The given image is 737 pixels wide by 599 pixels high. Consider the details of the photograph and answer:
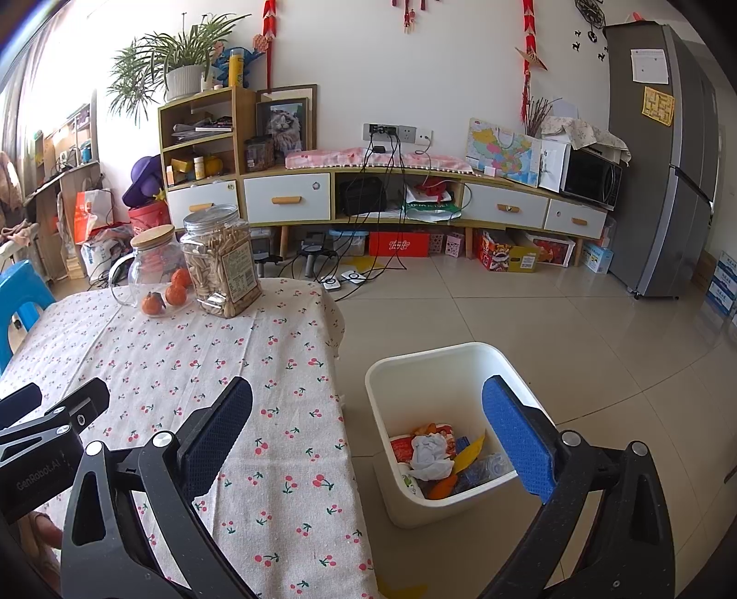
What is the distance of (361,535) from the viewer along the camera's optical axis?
16.8 cm

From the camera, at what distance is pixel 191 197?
3.303 feet

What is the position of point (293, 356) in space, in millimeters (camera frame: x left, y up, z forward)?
(93, -67, 336)

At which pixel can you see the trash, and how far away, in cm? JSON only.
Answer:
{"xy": [442, 456], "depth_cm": 41.0}

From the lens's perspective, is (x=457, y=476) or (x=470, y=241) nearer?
(x=457, y=476)

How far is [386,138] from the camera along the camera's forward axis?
3.701 feet

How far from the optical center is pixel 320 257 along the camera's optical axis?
1213 millimetres

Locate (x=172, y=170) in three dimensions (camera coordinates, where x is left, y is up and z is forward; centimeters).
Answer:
(87.2, 57.8, 93.7)

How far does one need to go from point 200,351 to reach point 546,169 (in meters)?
1.557

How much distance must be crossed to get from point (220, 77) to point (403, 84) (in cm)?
86.0

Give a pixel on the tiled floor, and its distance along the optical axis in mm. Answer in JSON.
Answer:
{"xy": [576, 332], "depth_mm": 859}

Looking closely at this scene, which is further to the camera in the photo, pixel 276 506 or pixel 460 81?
pixel 460 81

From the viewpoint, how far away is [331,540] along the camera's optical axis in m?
0.161

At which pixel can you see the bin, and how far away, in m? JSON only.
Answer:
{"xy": [429, 364], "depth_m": 0.420}

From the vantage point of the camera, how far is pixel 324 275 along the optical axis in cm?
111.4

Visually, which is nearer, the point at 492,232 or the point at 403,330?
the point at 403,330

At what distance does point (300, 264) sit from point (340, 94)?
0.840m

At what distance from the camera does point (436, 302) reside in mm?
1003

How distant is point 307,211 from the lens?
1110 mm

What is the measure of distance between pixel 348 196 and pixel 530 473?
1.171 meters
